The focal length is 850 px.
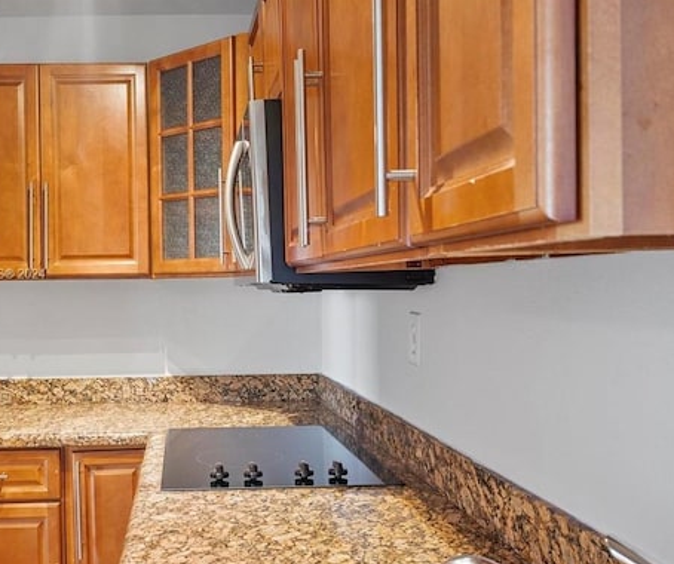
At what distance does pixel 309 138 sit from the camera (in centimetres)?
141

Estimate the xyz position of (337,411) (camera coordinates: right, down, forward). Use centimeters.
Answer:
(0, 44, 286)

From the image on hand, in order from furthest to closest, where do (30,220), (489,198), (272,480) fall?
(30,220), (272,480), (489,198)

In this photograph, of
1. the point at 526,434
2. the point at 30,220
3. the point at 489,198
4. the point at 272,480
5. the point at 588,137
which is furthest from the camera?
the point at 30,220

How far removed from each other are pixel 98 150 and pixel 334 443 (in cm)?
145

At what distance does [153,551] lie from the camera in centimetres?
136

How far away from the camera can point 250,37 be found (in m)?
2.68

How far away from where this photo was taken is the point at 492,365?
145 centimetres

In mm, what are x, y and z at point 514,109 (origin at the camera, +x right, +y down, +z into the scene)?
(115, -112, 549)

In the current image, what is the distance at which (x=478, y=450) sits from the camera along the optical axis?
1510 millimetres

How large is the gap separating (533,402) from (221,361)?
2265mm

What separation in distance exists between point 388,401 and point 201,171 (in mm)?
1211

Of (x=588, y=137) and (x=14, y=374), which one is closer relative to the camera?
(x=588, y=137)

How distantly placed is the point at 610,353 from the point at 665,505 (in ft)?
0.63

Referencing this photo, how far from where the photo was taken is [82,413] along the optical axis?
3.07 metres

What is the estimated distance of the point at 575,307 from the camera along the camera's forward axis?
113cm

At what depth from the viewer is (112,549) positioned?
2733 mm

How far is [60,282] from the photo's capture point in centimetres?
333

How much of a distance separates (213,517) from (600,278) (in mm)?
868

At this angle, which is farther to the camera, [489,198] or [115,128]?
[115,128]

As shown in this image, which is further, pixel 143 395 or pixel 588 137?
pixel 143 395

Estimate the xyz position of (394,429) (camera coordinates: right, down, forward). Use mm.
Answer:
(138, 356, 2046)

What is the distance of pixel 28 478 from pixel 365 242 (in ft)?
6.84
